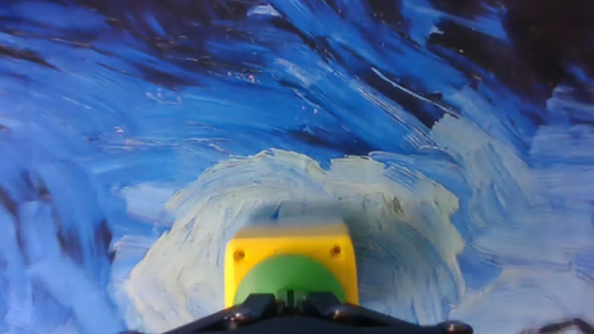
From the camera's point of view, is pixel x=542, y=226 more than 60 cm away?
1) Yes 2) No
2) No
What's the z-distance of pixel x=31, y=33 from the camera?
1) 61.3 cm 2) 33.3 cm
2) 33.3 cm
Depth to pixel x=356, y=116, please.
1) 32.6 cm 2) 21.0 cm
1) 32.6 cm
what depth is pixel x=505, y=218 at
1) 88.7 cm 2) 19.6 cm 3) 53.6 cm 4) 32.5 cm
4) 32.5 cm
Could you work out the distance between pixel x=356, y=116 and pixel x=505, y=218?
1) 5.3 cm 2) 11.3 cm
2) 11.3 cm
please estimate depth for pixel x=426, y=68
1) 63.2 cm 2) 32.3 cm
2) 32.3 cm
